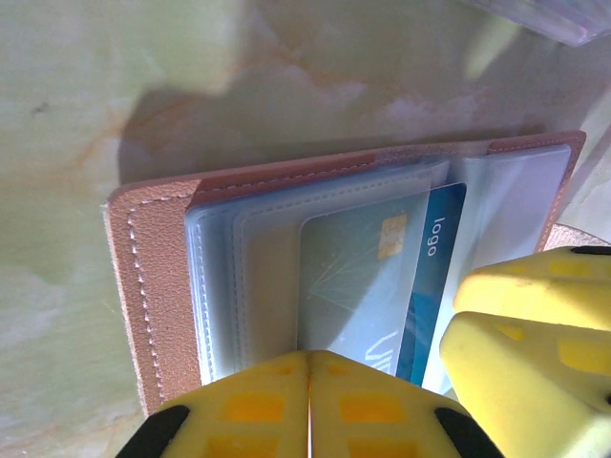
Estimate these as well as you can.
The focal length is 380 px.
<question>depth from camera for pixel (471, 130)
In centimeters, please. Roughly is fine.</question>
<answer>11 cm</answer>
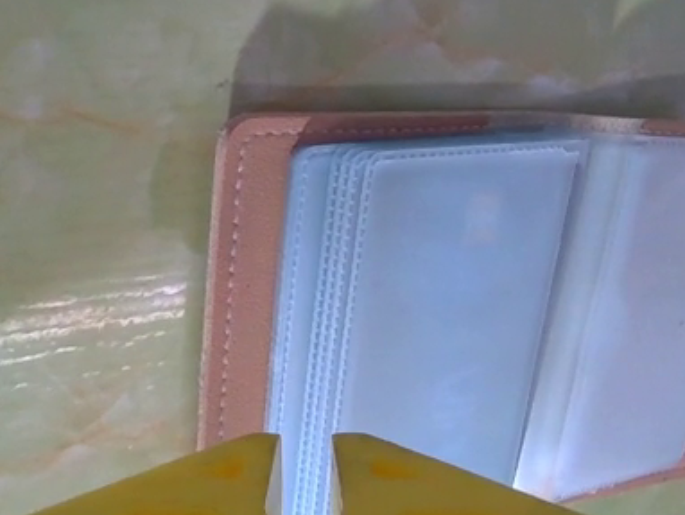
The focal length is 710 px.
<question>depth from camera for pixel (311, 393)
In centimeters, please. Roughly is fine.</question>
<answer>13 cm</answer>
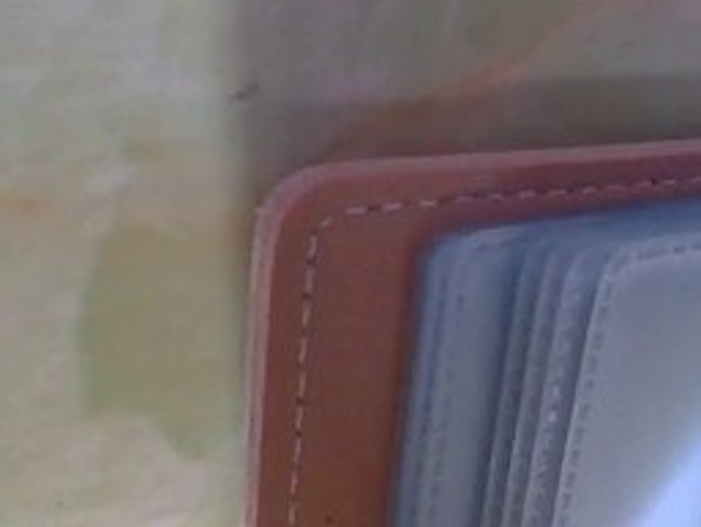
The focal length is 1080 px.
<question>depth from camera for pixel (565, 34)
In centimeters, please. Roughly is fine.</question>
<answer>9 cm</answer>
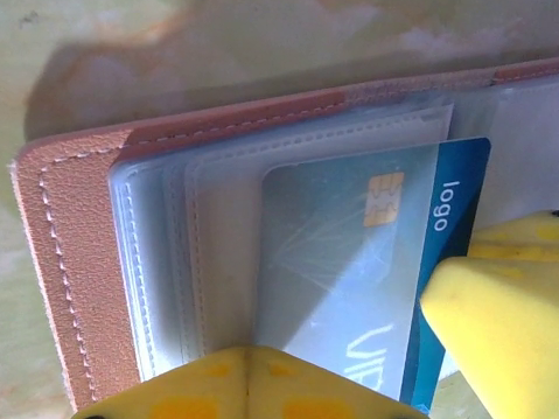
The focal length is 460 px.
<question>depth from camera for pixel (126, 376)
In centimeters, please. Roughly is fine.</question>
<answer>9 cm</answer>
